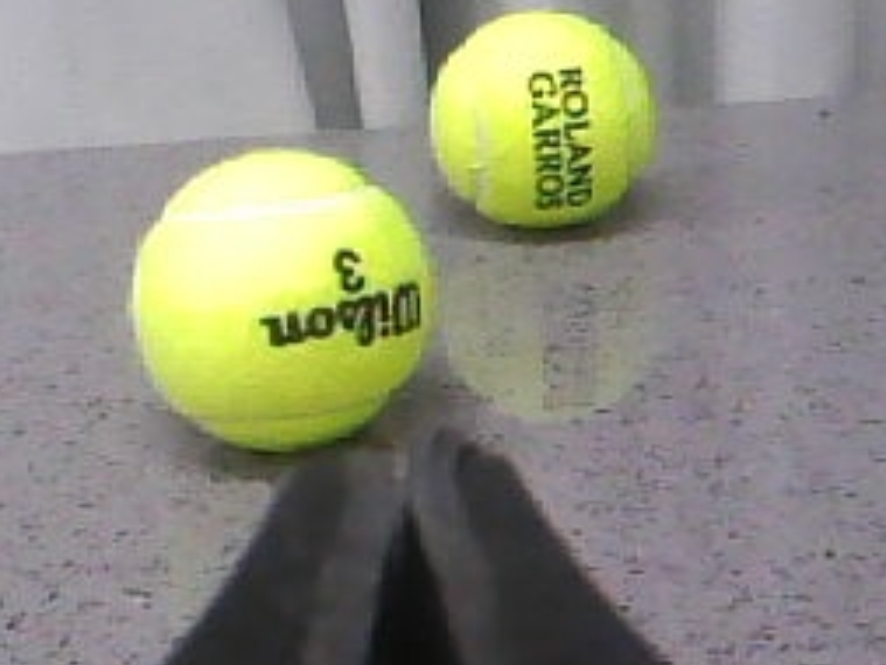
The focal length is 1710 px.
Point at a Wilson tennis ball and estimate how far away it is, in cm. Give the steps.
Position in the image: (288, 302)
Edge pixels: (157, 213), (403, 387)
Apparent size = √((403 - 157)² + (387 - 213)²) = 301 px
Physical size ≈ 6.7 cm
Distance from the camera = focal length · physical size / apparent size = 1710 · 6.7 / 301 = 38.1 cm
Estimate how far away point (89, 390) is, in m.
0.44
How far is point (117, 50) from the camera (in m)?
0.66
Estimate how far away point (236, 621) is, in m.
0.09
